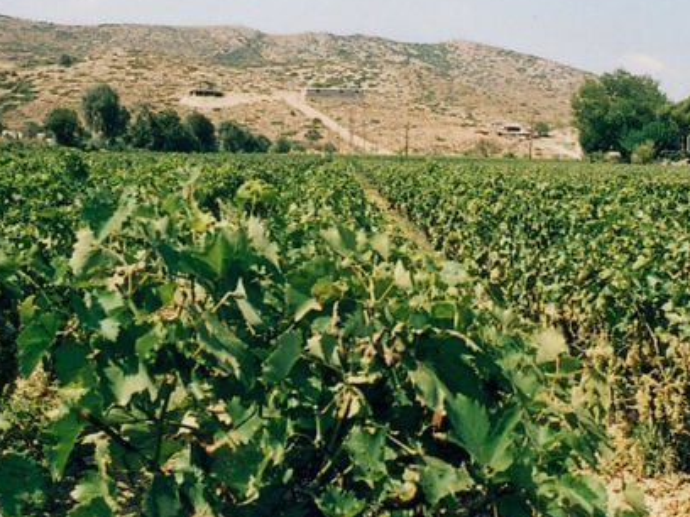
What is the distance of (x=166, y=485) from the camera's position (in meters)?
2.00

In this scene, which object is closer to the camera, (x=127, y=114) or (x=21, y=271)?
(x=21, y=271)

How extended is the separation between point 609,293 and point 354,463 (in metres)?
5.19

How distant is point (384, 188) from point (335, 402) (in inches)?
1044

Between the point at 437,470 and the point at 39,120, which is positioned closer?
the point at 437,470

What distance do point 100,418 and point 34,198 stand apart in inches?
384

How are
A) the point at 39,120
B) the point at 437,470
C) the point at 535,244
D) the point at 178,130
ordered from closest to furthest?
1. the point at 437,470
2. the point at 535,244
3. the point at 178,130
4. the point at 39,120

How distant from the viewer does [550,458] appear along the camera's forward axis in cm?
209

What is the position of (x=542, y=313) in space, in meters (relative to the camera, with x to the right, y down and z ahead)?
(2.43, 0.68, 9.31)

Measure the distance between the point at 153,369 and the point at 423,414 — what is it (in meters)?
0.71

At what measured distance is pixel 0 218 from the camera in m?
8.64

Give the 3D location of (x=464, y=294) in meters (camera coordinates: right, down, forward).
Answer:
(0.36, 0.11, 2.27)

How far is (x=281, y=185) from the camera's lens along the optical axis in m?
16.2

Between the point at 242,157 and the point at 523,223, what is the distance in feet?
108

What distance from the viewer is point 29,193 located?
40.2ft

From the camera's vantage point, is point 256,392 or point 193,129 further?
point 193,129

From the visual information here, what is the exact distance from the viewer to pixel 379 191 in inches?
1162

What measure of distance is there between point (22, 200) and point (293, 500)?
360 inches

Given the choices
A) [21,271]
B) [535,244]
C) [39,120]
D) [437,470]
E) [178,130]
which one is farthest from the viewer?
[39,120]

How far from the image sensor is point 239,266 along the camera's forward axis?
6.60ft

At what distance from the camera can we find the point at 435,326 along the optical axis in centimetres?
205

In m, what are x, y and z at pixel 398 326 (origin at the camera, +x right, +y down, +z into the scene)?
(0.15, 0.18, 2.03)

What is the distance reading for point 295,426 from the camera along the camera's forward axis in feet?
6.97
